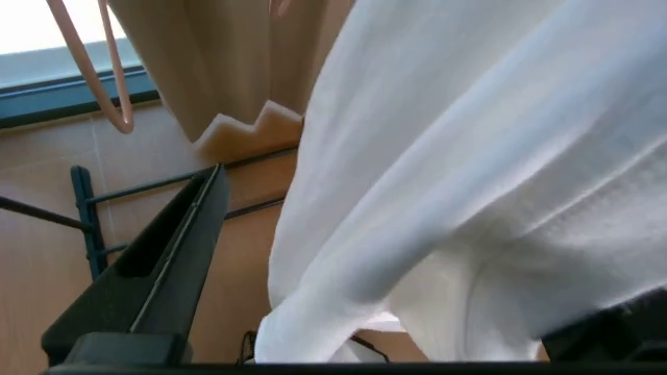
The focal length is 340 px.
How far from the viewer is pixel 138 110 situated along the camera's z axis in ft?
3.750

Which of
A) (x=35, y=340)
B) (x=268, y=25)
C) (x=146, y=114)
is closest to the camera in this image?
(x=268, y=25)

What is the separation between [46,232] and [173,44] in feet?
2.395

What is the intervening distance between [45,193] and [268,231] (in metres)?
0.683

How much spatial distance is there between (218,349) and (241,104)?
2.466 feet

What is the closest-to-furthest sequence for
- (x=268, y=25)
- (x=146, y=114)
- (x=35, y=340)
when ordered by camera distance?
1. (x=268, y=25)
2. (x=35, y=340)
3. (x=146, y=114)

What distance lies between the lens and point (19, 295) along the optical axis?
96.9 cm

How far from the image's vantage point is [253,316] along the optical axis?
107.7 centimetres

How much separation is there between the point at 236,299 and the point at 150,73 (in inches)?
27.34

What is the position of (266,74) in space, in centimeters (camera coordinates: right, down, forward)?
(-18.5, -33.8, 101.2)

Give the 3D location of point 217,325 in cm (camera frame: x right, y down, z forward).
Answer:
(-34.4, 42.4, 105.3)

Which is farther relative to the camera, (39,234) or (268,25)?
(39,234)

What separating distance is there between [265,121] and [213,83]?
0.307m

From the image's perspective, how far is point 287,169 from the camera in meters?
1.212

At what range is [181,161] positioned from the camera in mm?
1138

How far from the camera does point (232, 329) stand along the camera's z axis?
1058 mm

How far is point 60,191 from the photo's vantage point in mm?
1043

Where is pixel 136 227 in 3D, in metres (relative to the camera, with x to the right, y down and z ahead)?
(-0.603, 0.123, 1.066)

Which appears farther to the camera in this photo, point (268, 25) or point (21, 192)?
point (21, 192)

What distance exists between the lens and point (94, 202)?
3.413ft

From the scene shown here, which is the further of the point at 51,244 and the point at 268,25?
the point at 51,244

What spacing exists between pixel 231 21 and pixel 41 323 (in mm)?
984

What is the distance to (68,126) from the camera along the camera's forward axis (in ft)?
3.566
